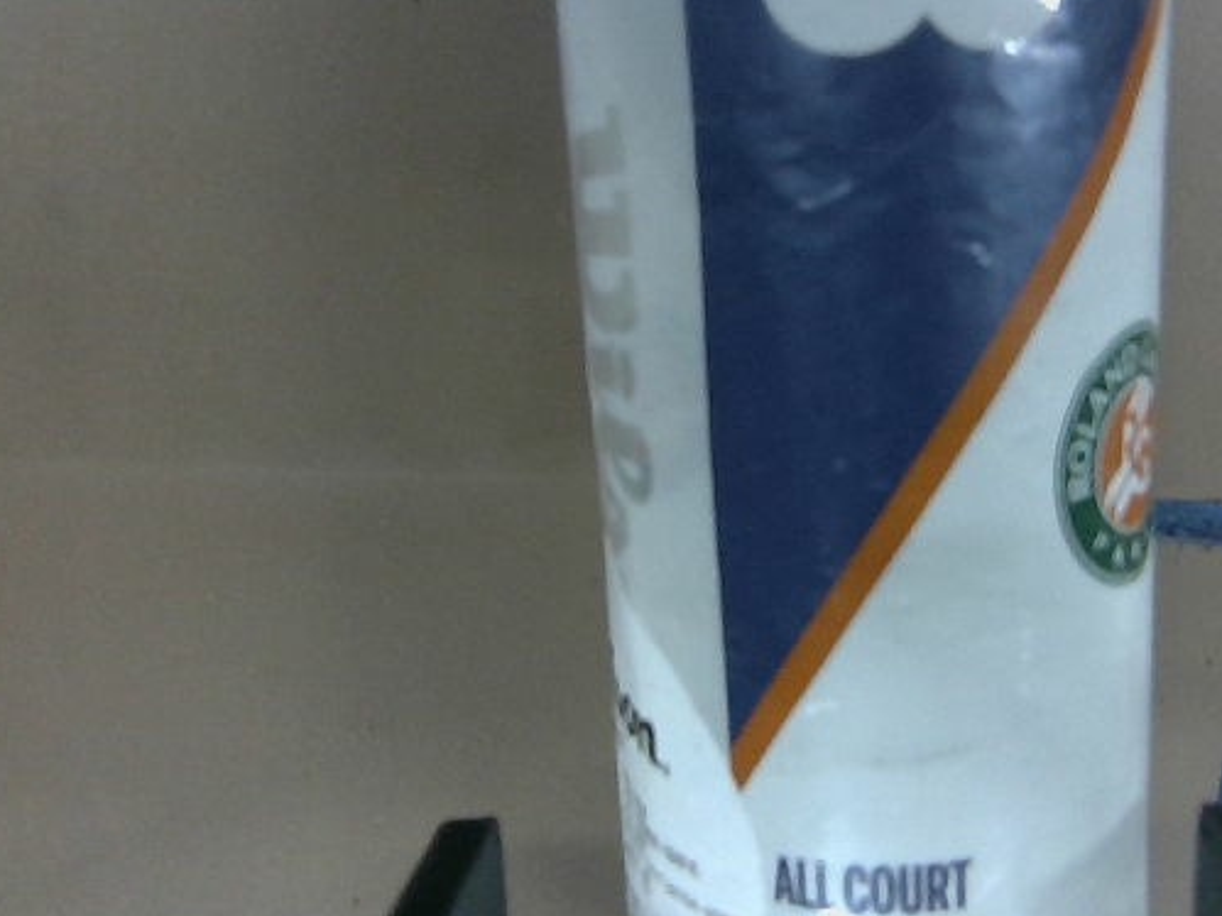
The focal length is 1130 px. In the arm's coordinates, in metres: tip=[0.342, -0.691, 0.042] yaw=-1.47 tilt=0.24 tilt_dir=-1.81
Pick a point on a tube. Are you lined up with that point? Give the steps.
Tube: at (863, 67)
Going straight down, the gripper lands at: (843, 846)
Error right in the picture ≈ -0.010 m
Error up in the picture ≈ 0.101 m
Picture right, in the arm's axes = (cos(yaw), sin(yaw)) = (cos(-1.47), sin(-1.47)) = (0.101, -0.995)
Picture up, in the arm's axes = (-sin(yaw), cos(yaw)) = (0.995, 0.101)
Move = error right * picture right + error up * picture up = -0.010 * (0.101, -0.995) + 0.101 * (0.995, 0.101) = (0.099, 0.020) m
New position = tip + move = (0.342, -0.691) + (0.099, 0.020) = (0.441, -0.671) m
Length of the move = sqrt(0.099^2 + 0.020^2) = 0.101 m
Lined up (within 0.02 m)? 0.101 >= 0.02, so no
